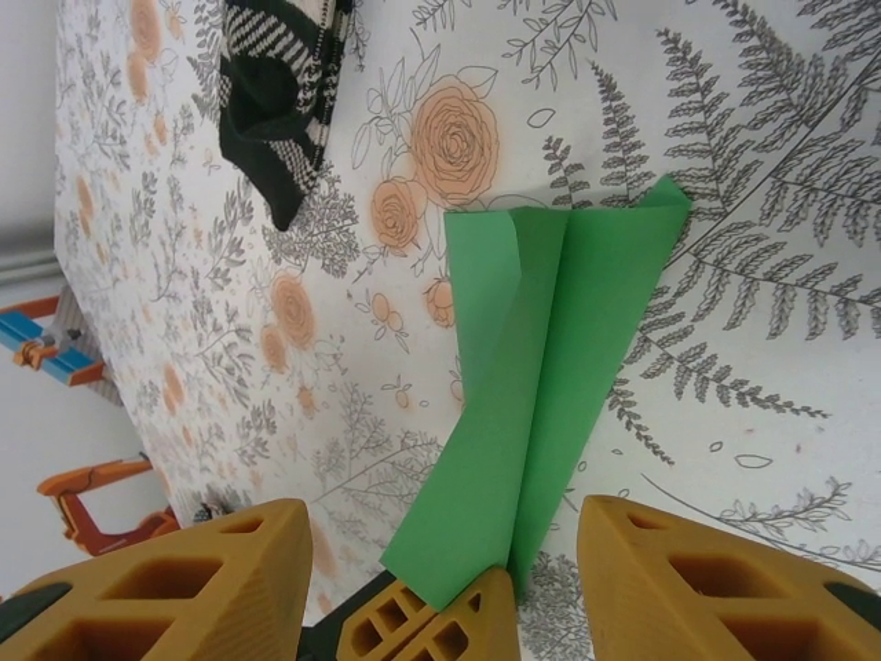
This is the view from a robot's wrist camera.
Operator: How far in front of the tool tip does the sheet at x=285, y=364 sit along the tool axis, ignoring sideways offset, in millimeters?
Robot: The approach depth from the fingertips to the sheet at x=285, y=364 is about 206 millimeters.
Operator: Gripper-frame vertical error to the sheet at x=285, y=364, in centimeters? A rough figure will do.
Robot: The TCP, moving up or down in the gripper frame to center on the sheet at x=285, y=364, needs to go 9 centimeters down.
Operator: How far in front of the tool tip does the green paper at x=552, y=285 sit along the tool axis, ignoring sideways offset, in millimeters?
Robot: The approach depth from the fingertips to the green paper at x=552, y=285 is about 70 millimeters.
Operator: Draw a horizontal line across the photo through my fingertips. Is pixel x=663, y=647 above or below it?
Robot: In the photo, pixel x=663, y=647 is below the fingertips.
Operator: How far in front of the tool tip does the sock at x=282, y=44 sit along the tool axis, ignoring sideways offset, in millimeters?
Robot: The approach depth from the fingertips to the sock at x=282, y=44 is about 165 millimeters.
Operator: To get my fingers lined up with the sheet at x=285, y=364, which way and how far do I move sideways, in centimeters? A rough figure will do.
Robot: Relative to the jaws, the side-to-side position of the sheet at x=285, y=364 is 9 centimeters left.
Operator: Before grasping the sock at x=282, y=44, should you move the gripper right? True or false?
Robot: false
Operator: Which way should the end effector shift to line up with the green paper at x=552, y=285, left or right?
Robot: To reach the green paper at x=552, y=285, the hand has to go right.
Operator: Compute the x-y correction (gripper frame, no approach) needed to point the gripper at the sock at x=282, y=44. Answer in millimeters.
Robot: To line the gripper up with the sock at x=282, y=44 in its own frame, it should move 62 millimeters left and 79 millimeters up.
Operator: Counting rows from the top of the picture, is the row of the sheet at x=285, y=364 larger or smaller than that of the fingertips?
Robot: The row number is smaller for the sheet at x=285, y=364.
